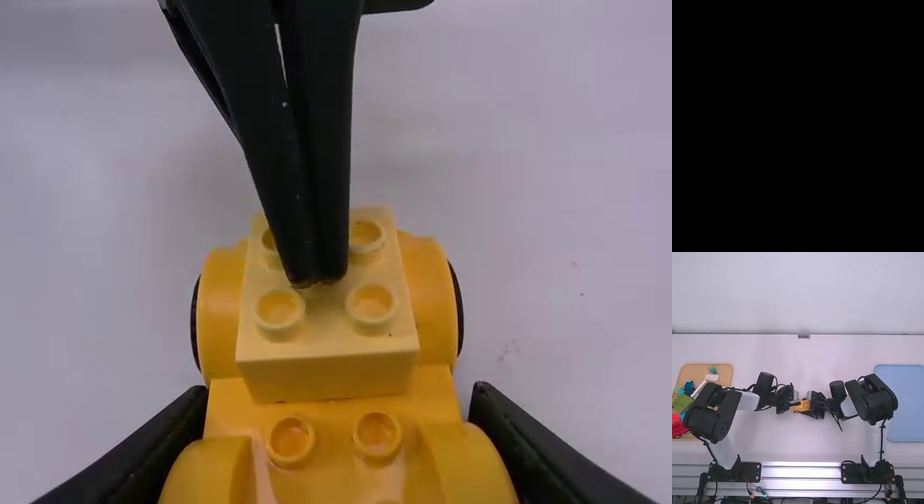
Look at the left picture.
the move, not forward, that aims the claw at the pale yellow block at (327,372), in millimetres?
2 left; 18 up

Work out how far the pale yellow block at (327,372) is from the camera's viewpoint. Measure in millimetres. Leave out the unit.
79

